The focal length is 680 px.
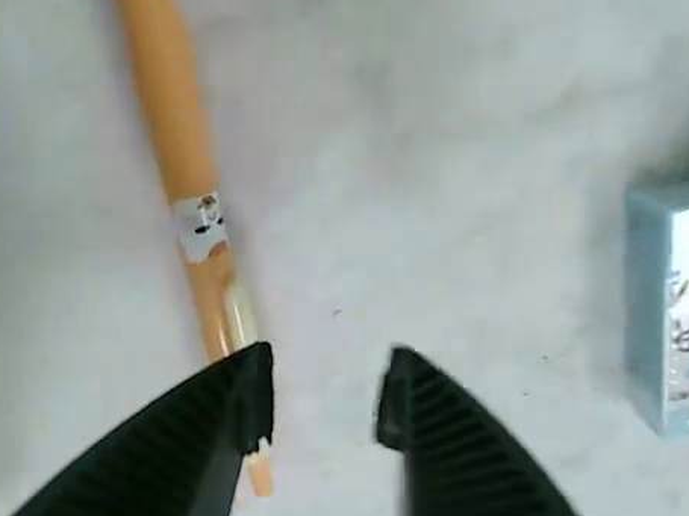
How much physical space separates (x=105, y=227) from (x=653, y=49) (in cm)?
12.4

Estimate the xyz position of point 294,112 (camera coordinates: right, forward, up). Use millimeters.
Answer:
(-10, 143, 31)

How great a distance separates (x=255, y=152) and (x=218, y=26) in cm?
2.6

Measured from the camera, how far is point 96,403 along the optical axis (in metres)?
0.156

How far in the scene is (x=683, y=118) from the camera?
0.158 m

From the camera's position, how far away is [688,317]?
15.6 centimetres

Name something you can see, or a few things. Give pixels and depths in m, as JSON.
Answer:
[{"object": "orange pencil", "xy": [165, 90], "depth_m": 0.135}]

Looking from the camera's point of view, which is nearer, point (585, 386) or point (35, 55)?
point (35, 55)

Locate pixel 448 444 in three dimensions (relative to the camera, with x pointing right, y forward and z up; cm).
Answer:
(1.6, 10.3, -2.8)

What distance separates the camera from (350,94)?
143 mm

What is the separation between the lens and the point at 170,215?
0.475ft

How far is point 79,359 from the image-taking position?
0.151 m

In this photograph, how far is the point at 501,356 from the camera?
0.558 ft

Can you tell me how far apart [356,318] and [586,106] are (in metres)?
0.069

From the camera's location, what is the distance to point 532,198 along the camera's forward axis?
158 millimetres

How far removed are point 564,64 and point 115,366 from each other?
0.119m
